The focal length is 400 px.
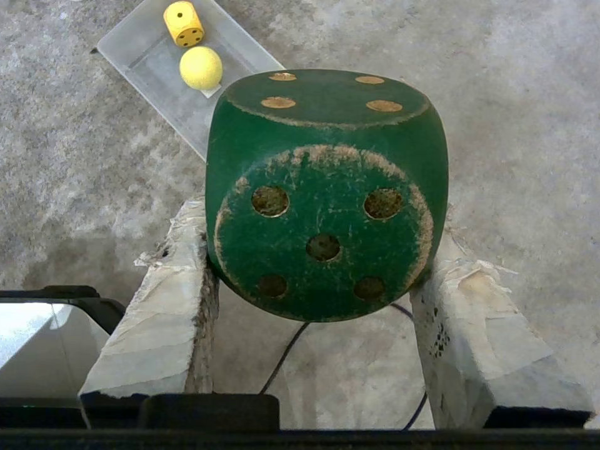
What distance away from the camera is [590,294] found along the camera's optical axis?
2.152 feet

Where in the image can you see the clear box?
(150,59)

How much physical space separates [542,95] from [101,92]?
2.426 feet

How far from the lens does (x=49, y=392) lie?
373 millimetres

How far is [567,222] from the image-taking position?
0.66 m

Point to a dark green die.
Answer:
(326, 188)

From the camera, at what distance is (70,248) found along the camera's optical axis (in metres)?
0.63

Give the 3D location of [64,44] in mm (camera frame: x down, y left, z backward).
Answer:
(-316, 415, -668)

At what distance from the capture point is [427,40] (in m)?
0.68

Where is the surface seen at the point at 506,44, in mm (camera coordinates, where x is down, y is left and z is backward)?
(-302, -343, -685)

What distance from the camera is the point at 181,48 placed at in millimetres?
669

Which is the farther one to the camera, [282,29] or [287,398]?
[282,29]

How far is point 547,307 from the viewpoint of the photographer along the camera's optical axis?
2.136 ft

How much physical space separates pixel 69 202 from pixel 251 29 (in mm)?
424

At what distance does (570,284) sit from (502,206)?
0.534 ft

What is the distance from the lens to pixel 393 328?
628 millimetres

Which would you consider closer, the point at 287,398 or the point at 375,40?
the point at 287,398

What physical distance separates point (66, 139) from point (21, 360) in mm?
414
